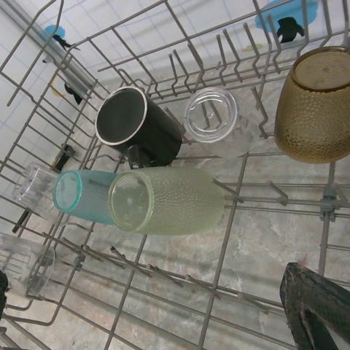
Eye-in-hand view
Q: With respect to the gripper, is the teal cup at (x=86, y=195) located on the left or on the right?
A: Left.
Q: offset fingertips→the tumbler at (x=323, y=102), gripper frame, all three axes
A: Right 5.4 inches, then up 1.1 inches, then forward 5.8 inches.
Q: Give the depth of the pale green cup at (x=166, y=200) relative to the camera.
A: 10.2 inches.
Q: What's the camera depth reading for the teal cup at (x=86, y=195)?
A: 13.6 inches.
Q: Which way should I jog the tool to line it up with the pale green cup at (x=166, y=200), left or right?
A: Right.
